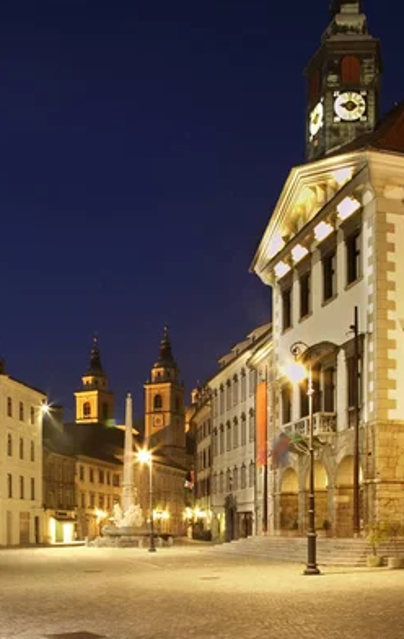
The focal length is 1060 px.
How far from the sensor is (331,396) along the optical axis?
46.1 m

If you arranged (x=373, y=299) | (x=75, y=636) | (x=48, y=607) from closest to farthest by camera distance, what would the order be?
1. (x=75, y=636)
2. (x=48, y=607)
3. (x=373, y=299)

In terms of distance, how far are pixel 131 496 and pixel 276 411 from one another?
16374 mm

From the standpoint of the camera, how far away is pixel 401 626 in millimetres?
15594

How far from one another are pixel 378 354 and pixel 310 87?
68.8 ft

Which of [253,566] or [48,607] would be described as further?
[253,566]

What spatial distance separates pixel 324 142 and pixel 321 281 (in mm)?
9450

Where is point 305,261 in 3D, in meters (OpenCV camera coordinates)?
(4.92, -2.75, 50.24)

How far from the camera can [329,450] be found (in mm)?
44808

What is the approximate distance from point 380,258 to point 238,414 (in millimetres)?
33911

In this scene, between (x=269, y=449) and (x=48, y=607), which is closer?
(x=48, y=607)

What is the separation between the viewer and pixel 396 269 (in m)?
41.3

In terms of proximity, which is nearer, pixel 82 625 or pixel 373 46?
pixel 82 625

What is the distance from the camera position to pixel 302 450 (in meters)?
48.7

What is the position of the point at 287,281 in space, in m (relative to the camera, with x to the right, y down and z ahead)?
(4.28, -1.92, 52.86)

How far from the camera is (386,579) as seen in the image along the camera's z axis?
26208 millimetres

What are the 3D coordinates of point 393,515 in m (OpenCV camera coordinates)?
(7.21, 7.39, 39.61)

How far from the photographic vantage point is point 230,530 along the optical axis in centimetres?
7540

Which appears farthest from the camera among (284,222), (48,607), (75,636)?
(284,222)

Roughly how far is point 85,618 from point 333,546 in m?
20.3

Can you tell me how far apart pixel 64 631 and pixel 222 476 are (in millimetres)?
64409

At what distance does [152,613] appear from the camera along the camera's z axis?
60.2 ft

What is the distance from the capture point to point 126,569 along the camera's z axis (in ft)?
111
